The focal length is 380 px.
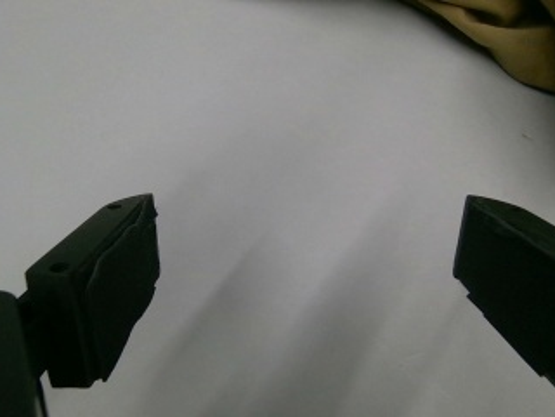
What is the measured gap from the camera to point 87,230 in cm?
7.7

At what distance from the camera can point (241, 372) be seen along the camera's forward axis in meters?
0.12

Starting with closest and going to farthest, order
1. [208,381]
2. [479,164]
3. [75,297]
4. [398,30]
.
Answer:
[75,297], [208,381], [479,164], [398,30]

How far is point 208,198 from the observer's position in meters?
0.14

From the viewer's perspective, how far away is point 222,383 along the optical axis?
0.377 feet

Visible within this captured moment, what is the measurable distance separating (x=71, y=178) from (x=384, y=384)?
13.3 centimetres

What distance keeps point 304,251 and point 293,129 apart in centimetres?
5.5

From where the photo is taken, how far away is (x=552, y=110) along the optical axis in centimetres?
18.1

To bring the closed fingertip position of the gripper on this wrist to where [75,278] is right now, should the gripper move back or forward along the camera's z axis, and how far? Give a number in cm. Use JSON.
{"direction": "back", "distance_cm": 4.9}

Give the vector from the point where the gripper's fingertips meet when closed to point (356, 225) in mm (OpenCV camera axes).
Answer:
(20, -1, 30)

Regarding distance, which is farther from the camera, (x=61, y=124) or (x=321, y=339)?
(x=61, y=124)

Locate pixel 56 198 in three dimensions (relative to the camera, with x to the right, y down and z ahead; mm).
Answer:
(-82, -3, 138)

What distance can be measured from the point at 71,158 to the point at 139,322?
0.233ft

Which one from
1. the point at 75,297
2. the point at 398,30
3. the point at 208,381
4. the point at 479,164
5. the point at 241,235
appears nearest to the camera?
the point at 75,297

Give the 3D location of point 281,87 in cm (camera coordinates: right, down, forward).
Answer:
(0.2, -5.5, 17.2)

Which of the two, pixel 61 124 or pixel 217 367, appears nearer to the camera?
pixel 217 367

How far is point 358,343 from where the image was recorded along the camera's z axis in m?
0.12

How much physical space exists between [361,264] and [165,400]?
0.255 feet

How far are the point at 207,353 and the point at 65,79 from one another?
13.3 cm

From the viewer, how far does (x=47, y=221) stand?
134 mm

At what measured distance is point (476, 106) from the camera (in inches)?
6.99

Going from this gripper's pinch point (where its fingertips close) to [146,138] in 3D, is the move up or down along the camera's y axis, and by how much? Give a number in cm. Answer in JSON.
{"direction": "up", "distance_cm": 3.6}

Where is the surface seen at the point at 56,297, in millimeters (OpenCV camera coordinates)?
(-38, 15, 64)

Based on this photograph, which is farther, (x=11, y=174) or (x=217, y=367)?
(x=11, y=174)

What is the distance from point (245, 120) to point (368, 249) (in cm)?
7.4

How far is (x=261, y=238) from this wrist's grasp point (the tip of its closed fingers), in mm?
29

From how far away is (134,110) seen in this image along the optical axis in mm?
160
